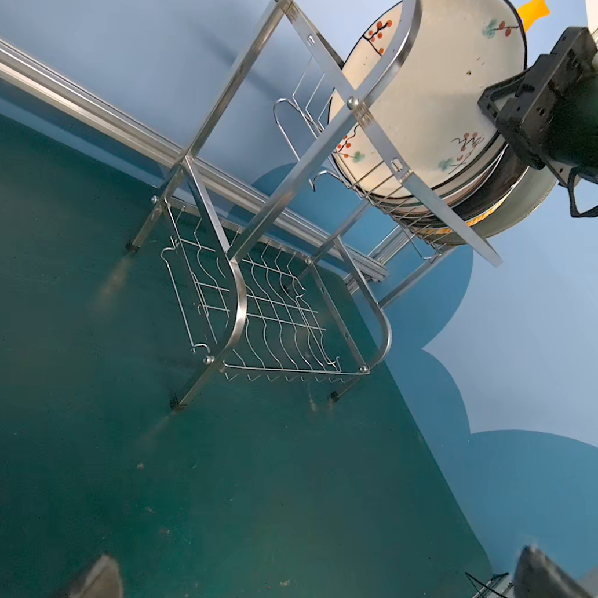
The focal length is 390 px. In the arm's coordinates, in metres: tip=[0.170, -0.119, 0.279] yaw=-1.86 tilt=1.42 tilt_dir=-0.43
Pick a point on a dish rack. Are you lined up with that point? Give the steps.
Dish rack: pixel (242, 285)
Spot straight below the gripper: below the picture
Gap right in the picture ≈ 0.012 m
Gap up in the picture ≈ 0.276 m
Picture right, in the arm's axes = (cos(yaw), sin(yaw)) = (cos(-1.86), sin(-1.86)) = (-0.285, -0.958)
Picture up, in the arm's axes = (-sin(yaw), cos(yaw)) = (0.958, -0.285)
Move = gap right * picture right + gap up * picture up = 0.012 * (-0.285, -0.958) + 0.276 * (0.958, -0.285) = (0.261, -0.090) m
Target = tip + move = (0.170, -0.119) + (0.261, -0.090) = (0.431, -0.209) m
Distance to move = sqrt(0.261^2 + (-0.090)^2) = 0.276 m
Lined up (within 0.02 m)? 0.276 >= 0.02, so no
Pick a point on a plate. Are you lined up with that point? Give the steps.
Plate: pixel (470, 44)
Spot straight below the gripper: below the picture
Gap right in the picture ≈ 0.058 m
Gap up in the picture ≈ 0.400 m
Picture right, in the arm's axes = (cos(yaw), sin(yaw)) = (cos(-1.86), sin(-1.86)) = (-0.285, -0.958)
Picture up, in the arm's axes = (-sin(yaw), cos(yaw)) = (0.958, -0.285)
Move = gap right * picture right + gap up * picture up = 0.058 * (-0.285, -0.958) + 0.400 * (0.958, -0.285) = (0.367, -0.170) m
Target = tip + move = (0.170, -0.119) + (0.367, -0.170) = (0.537, -0.289) m
Distance to move = sqrt(0.367^2 + (-0.170)^2) = 0.404 m
Lined up (within 0.02 m)? 0.404 >= 0.02, so no
